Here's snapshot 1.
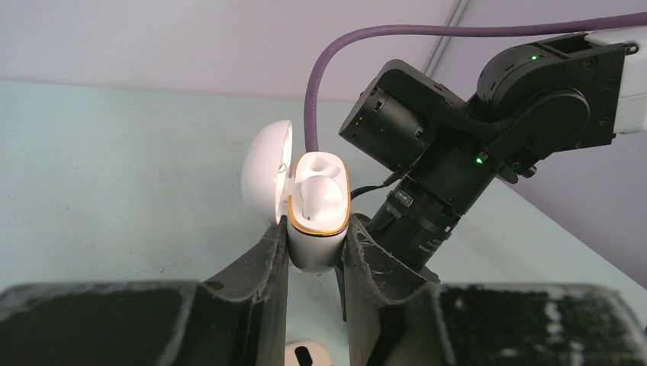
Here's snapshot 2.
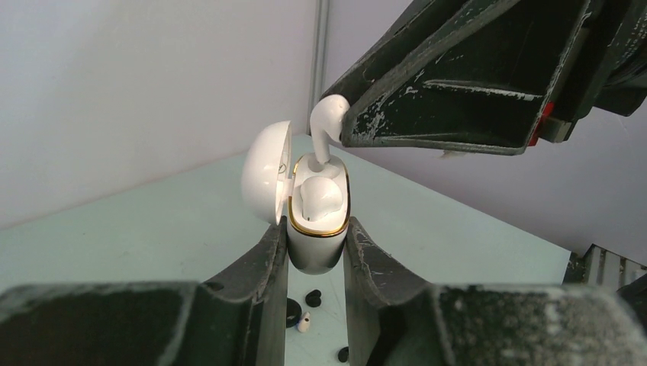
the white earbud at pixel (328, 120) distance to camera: 12.1 centimetres.
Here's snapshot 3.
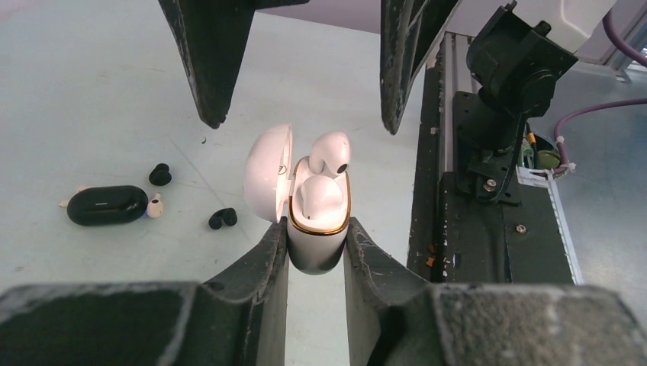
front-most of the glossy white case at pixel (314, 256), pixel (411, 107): The glossy white case at pixel (314, 256).
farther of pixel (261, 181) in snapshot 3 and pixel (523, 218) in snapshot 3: Pixel (523, 218) in snapshot 3.
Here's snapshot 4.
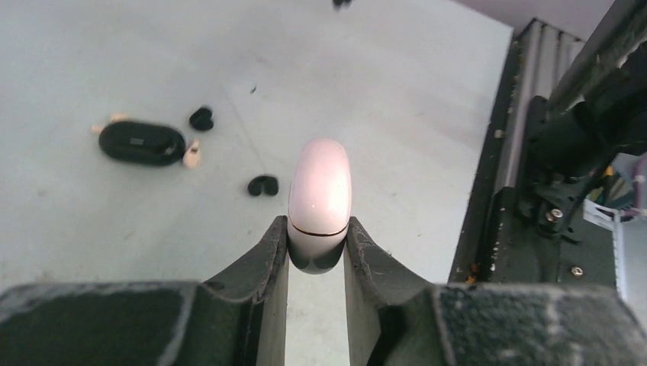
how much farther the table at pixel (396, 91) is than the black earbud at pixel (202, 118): 8.8 centimetres.
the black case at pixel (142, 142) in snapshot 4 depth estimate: 26.6 centimetres.
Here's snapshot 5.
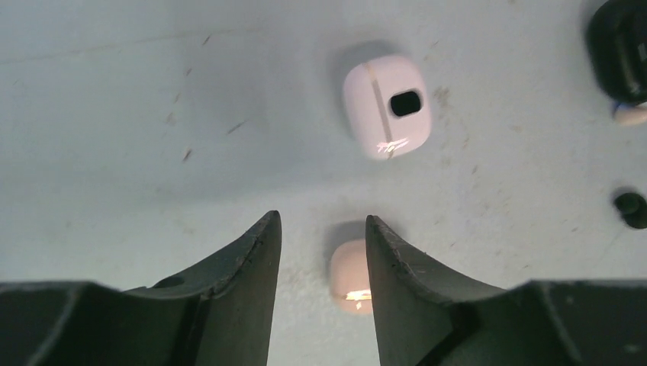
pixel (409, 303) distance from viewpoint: 7.6 centimetres.
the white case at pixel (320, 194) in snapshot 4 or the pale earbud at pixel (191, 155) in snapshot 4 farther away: The pale earbud.
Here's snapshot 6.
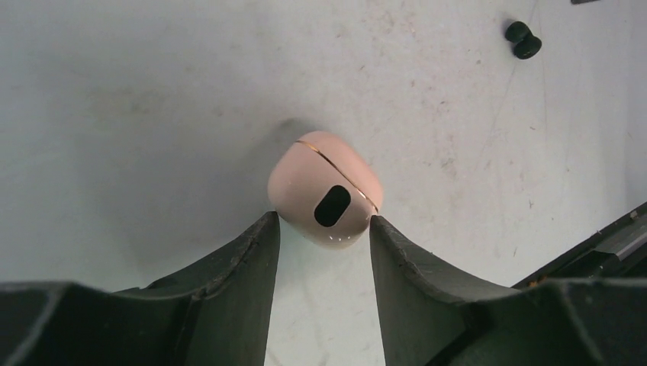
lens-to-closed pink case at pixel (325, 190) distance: 13.9 centimetres.
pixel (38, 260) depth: 11.3 centimetres.
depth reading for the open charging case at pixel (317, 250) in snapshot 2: 11.5 centimetres.
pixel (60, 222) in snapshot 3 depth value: 30.6 centimetres.
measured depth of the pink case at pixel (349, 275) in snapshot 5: 18.4 centimetres.
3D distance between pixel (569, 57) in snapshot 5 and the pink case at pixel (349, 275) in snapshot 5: 19.5 centimetres.
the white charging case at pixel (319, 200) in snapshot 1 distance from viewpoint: 11.4 centimetres.
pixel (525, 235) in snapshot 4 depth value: 31.5 centimetres.
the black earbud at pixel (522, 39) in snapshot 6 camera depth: 22.5 centimetres.
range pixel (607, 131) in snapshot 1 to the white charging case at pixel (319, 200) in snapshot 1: 19.5 centimetres.
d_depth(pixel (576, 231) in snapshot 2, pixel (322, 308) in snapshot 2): 19.3 centimetres.
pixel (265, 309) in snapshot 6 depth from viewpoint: 14.2 centimetres.
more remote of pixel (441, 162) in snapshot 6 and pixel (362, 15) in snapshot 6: Pixel (441, 162) in snapshot 6.
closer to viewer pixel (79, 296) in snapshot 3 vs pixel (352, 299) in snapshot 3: Pixel (79, 296) in snapshot 3.
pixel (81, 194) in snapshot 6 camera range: 11.8 centimetres.
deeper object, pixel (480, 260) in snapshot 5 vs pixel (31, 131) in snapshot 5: Pixel (480, 260) in snapshot 5.
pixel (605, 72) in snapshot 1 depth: 18.3 centimetres.
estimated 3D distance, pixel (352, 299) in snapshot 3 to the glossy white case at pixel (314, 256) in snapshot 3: 2.4 centimetres.
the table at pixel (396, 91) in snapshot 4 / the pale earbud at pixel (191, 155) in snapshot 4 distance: 24.4 centimetres.
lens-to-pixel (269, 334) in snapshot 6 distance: 15.6 centimetres.
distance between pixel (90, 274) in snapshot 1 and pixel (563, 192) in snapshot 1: 84.3 centimetres.
